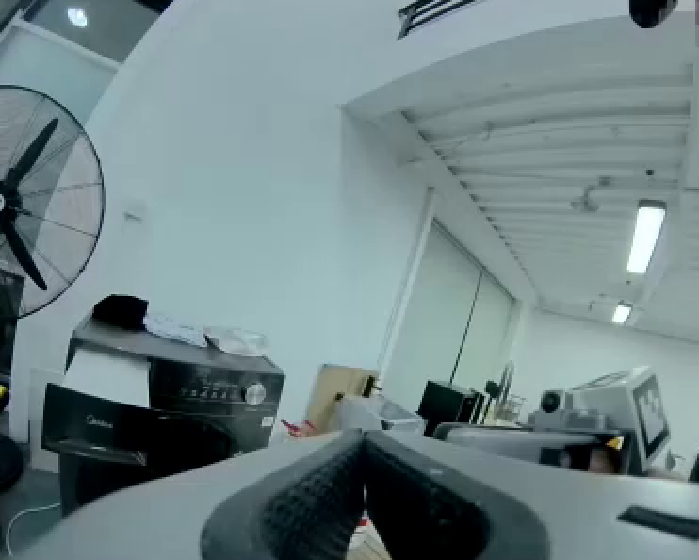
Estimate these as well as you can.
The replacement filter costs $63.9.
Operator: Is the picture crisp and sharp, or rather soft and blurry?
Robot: The picture is rather soft and blurry, with little fine detail.
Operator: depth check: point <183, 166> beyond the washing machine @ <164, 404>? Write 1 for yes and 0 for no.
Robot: 1
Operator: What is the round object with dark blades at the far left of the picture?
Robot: A large fan
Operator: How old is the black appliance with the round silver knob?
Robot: Can't tell from the photo.
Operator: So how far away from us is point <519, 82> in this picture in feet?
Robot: ~4.6 feet
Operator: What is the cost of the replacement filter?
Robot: The replacement filter costs $63.9.
